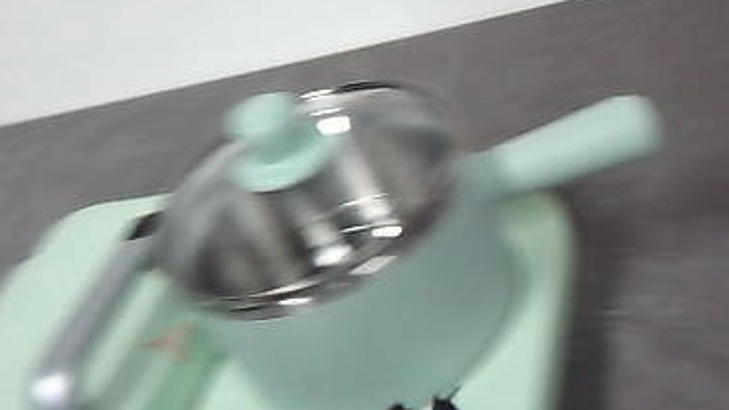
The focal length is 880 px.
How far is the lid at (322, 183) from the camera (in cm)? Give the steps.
True size ~ 14.8 cm
Edges: (158, 251), (450, 131)
Size in pixels = sqrt((450 - 158)**2 + (251 - 131)**2) = 316 px
Depth = focal length * true size / size in pixels = 880 * 14.8 / 316 = 41.2 cm
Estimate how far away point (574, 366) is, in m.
0.459
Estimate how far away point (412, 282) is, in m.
0.364
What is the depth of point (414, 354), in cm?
38.2
